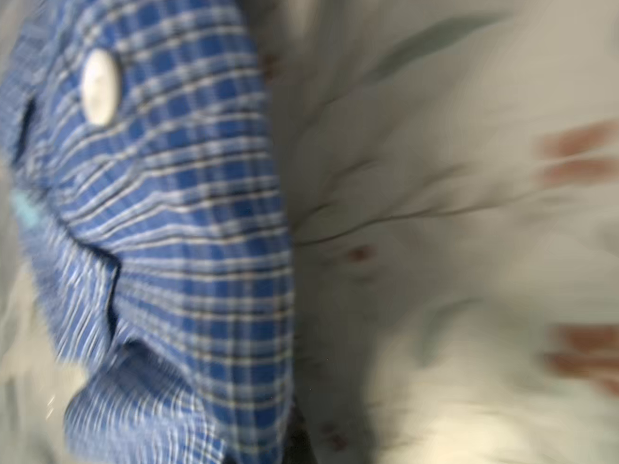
The spot at (x=520, y=69) from the spot at (x=537, y=198), distance?
A: 21 millimeters B: 49 millimeters C: 75 millimeters D: 32 millimeters
Answer: D
i need the depth for the spot at (x=545, y=22)
A: 84 millimeters B: 137 millimeters
Answer: A
Distance to the spot at (x=325, y=172) exceeds distance to the spot at (x=556, y=388) by how much?
A: 28 millimeters B: 55 millimeters C: 15 millimeters
Answer: A
Judge whether the spot at (x=537, y=198) lies more than 190 millimeters away from the camera.
A: No B: Yes
Answer: A
Camera-to-spot at (x=488, y=51) range?
A: 52 millimeters B: 91 millimeters
Answer: B
Would you say the spot at (x=416, y=272) is behind the spot at (x=520, y=69), depth-wise, from the camera's view?
A: No B: Yes
Answer: B
How much distance lies between the spot at (x=488, y=51) and the spot at (x=325, y=172), point to point?
A: 59 millimeters B: 34 millimeters
Answer: A
